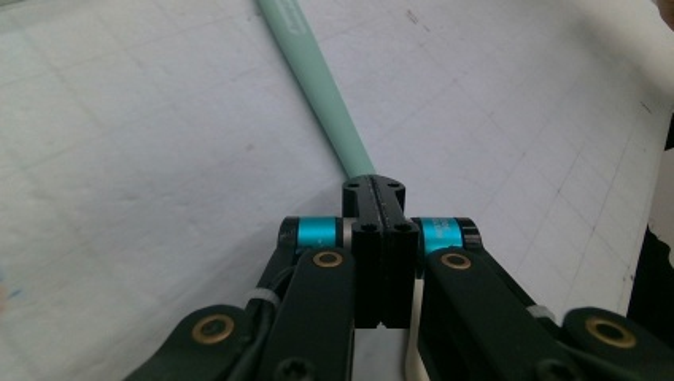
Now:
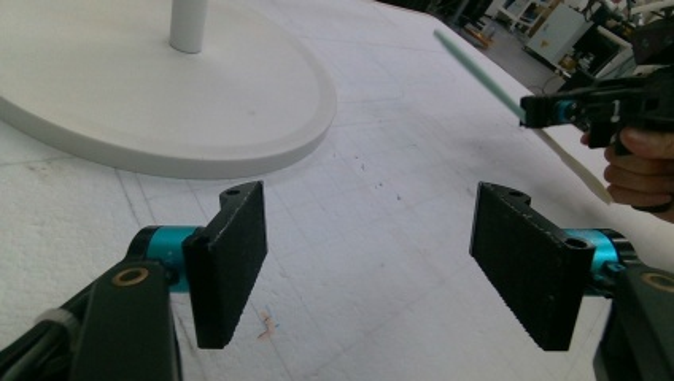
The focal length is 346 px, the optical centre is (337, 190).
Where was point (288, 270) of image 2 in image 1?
[50, 187]
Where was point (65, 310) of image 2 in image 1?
on the gripper
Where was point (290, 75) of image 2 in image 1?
out of view
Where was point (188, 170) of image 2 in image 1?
out of view
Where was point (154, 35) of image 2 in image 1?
out of view
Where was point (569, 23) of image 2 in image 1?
out of view
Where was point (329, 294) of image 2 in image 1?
[140, 216]
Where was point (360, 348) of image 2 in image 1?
[196, 297]
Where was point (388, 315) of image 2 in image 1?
[255, 230]
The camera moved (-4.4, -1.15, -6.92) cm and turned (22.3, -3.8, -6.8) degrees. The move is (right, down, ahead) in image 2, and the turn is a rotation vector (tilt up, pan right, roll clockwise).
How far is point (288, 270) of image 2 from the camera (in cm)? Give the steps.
Match in image 1: (50, 187)
Lens distortion: small
Corrected for the turn = (50, 187) rotated by (-22.3, 3.8, 6.8) degrees = (67, 290)
Shift in x = 67 − 288 = -221 px
Pixels from centre = 67 − 337 = -270 px
Depth = (focal length × move right − pixels from centre × move ahead) ÷ shift = (346 × (-4.4) − (-270) × (-6.92)) ÷ (-221) = (-1522.4 − 1868.4) ÷ (-221) = -3390.8 ÷ (-221) = 15.3 cm
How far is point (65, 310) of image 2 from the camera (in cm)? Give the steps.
Match in image 1: it moves with the camera, so can't triangulate
Depth ≈ 6.1 cm
